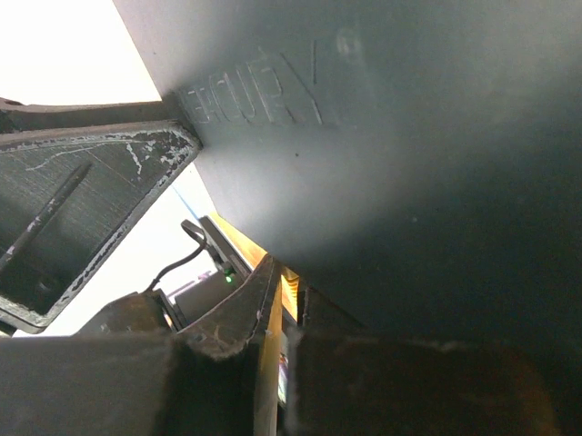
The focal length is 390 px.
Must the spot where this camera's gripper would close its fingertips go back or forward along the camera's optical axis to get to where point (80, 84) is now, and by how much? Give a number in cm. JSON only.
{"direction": "forward", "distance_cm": 32.2}

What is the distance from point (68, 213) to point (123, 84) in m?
0.420

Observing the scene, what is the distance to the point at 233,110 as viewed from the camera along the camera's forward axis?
96mm

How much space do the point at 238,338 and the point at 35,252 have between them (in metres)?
0.103

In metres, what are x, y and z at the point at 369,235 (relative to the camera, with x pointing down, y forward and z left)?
(0.003, 0.072, -0.015)

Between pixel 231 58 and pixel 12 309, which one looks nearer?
pixel 231 58

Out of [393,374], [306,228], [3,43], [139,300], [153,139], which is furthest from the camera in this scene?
[3,43]

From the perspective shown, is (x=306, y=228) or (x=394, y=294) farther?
(x=306, y=228)

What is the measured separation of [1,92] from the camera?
1.435 feet

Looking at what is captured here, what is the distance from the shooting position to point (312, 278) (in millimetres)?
105

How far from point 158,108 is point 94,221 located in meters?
0.052

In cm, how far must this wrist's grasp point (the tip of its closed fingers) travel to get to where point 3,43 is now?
45.3

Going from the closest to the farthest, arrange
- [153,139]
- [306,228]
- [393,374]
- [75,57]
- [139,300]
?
[393,374] → [306,228] → [153,139] → [139,300] → [75,57]

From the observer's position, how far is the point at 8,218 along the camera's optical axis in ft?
0.430

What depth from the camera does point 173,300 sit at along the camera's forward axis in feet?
1.171

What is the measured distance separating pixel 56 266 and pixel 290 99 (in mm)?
116

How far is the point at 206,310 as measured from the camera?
0.336 m

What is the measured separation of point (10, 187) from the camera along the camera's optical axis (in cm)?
12.7

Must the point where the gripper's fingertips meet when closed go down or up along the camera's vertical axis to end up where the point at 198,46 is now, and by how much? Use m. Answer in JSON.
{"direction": "up", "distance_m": 0.059}

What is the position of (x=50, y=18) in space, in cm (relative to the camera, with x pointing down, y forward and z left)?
(-21.7, 42.6, 26.1)

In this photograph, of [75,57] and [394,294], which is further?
[75,57]

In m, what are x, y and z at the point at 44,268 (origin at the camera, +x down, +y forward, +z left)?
(0.018, 0.139, 0.087)

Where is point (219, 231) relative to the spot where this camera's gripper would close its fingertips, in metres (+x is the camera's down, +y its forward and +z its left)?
(-0.004, 0.254, 0.071)

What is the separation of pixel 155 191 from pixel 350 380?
0.390 feet

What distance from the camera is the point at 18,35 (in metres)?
0.421

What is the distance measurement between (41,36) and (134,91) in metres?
0.109

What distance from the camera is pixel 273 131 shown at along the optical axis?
0.271 feet
